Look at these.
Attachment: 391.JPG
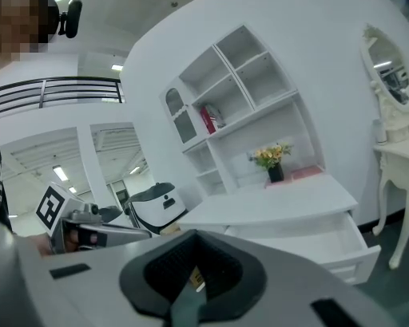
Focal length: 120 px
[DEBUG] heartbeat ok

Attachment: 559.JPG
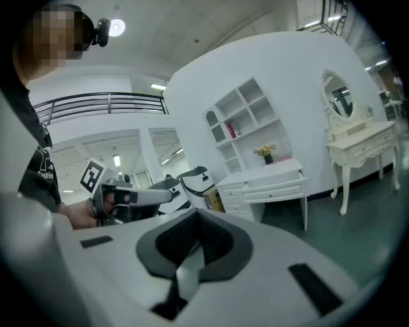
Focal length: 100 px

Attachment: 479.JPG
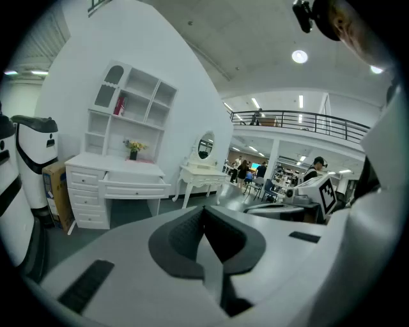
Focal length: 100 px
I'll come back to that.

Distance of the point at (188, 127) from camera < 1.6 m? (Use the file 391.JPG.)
Yes
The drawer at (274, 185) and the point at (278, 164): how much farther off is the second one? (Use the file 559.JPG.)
0.34 m
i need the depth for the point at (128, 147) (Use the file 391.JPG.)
3.37 m
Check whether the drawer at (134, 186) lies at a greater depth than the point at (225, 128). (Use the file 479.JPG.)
No
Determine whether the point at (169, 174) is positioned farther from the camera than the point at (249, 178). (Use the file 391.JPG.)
Yes
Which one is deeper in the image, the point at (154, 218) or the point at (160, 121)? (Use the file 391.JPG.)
The point at (160, 121)
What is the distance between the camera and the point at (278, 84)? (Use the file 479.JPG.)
3.06 m
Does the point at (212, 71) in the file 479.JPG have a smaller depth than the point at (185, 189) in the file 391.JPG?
No
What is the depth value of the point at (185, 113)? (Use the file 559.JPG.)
2.17 m
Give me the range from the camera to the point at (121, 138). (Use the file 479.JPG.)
1.08 m
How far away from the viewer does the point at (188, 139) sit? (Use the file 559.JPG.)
2.28 m
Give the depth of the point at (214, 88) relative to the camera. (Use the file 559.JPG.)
1.52 m
